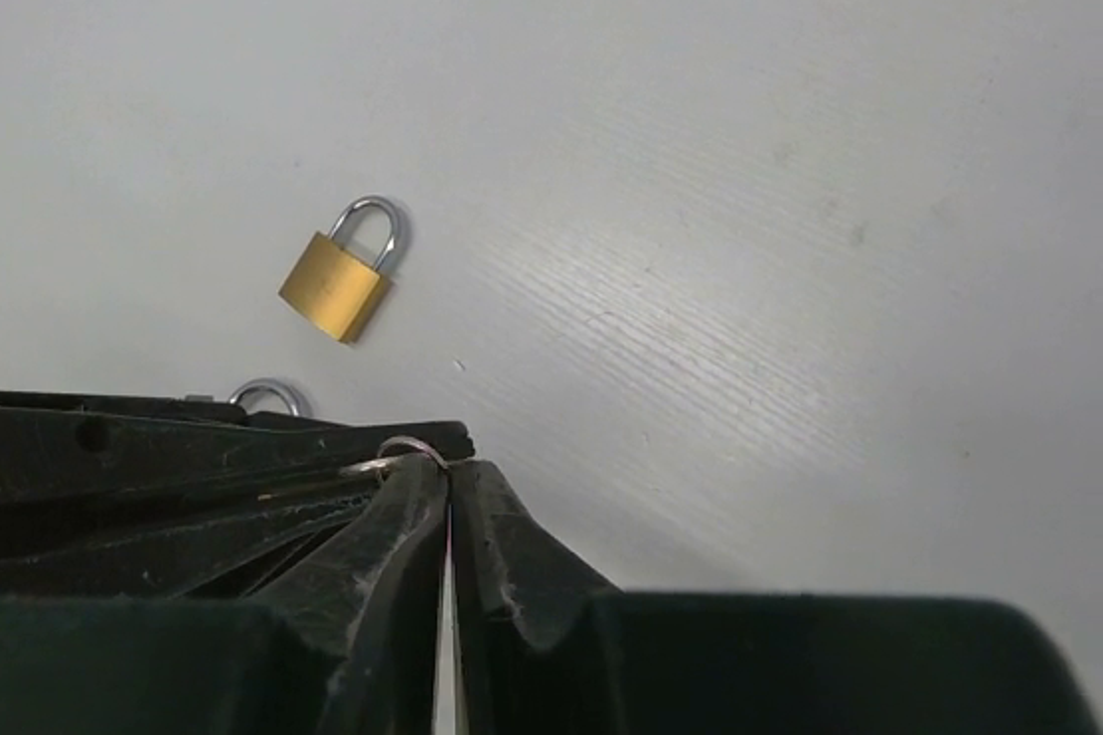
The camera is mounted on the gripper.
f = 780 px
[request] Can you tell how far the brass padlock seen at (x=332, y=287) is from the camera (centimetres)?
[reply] Estimated at 39.0 centimetres.
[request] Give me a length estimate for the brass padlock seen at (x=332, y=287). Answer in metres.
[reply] Roughly 0.072 metres at its longest.
